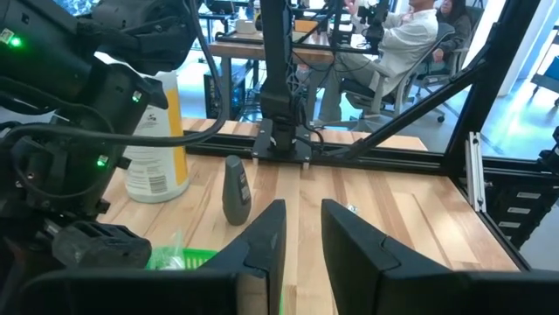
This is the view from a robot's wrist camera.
Relative to the camera, the counter @ (x=419, y=218) sits at a depth of 0.486 metres.
Between the spot at (x=436, y=215) and the spot at (x=444, y=126), the distance is 2.923 metres.
The estimated depth of the spot at (x=114, y=94) from the camera is 0.219 metres.
